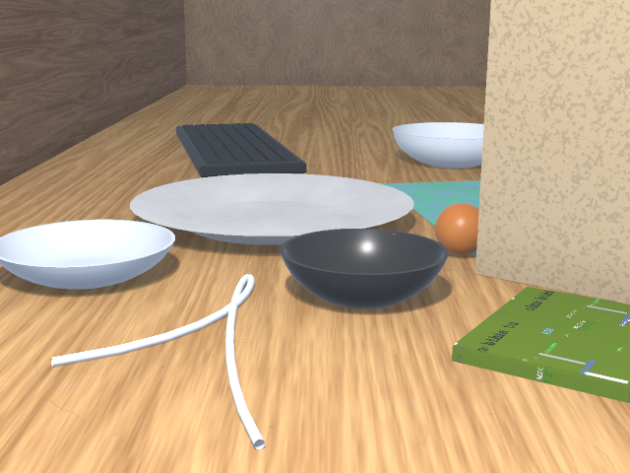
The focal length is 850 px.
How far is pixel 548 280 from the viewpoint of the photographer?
619 mm

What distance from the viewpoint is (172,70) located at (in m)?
2.02

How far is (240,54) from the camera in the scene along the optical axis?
219.2 centimetres

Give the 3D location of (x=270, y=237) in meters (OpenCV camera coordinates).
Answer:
(-0.036, 0.001, 0.689)

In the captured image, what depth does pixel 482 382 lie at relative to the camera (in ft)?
1.52

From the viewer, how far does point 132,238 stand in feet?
2.25

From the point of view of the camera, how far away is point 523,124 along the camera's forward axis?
606 millimetres

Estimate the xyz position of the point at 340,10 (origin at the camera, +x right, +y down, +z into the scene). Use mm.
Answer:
(63, -571, 2160)

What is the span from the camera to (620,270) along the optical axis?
1.922ft

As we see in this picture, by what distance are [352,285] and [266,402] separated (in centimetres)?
12.7

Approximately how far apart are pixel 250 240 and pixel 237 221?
0.08m

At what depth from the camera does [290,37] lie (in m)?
2.18

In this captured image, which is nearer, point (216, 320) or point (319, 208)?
point (216, 320)

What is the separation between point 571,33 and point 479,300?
7.48 inches

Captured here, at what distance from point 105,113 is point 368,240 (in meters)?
0.89
